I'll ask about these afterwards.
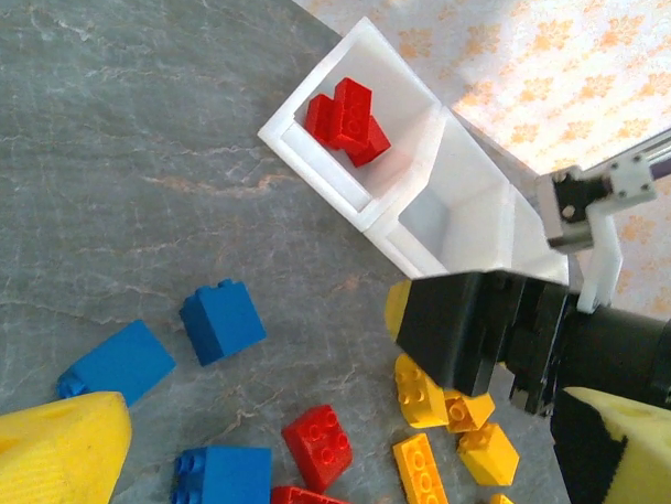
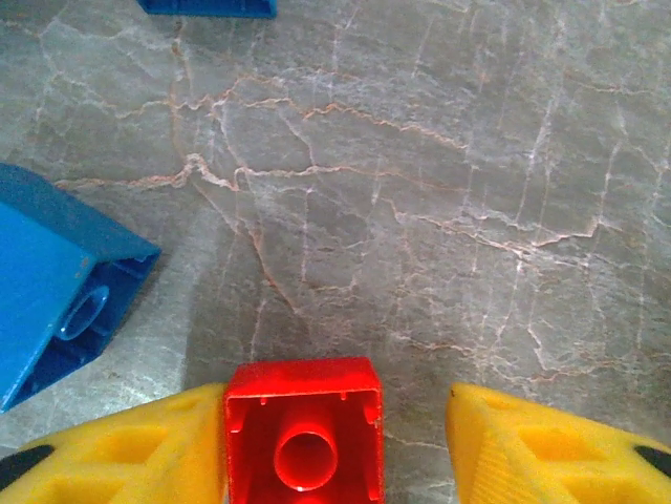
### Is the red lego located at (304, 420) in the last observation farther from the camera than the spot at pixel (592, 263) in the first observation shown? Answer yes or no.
no

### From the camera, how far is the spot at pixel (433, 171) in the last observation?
approx. 0.105 m

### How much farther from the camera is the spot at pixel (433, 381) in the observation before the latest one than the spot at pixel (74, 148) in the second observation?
0.114 m

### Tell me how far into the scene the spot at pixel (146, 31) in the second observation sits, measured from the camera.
approx. 0.098 m

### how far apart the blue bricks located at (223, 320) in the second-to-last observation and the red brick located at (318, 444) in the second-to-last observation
approx. 0.101 m

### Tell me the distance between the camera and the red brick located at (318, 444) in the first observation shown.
approx. 0.274 m

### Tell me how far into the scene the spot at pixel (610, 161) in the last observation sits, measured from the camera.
approx. 0.108 m

